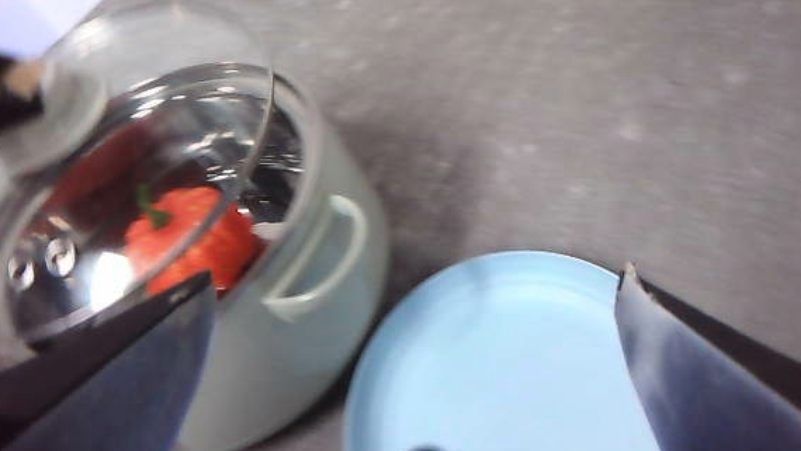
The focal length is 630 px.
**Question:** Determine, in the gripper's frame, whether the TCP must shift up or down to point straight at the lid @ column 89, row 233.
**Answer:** down

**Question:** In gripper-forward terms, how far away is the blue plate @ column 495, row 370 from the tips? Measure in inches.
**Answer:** approximately 8.0 in

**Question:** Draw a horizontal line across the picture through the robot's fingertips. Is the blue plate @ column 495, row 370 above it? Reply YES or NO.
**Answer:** NO

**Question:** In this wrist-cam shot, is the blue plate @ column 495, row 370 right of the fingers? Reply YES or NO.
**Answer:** YES

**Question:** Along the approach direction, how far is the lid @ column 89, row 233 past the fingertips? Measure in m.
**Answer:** approximately 0.287 m

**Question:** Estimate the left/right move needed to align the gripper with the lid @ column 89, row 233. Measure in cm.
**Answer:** 23.1 cm to the left

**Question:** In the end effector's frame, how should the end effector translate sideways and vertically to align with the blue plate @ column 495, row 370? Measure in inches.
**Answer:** 1.9 in to the right and 7.4 in down

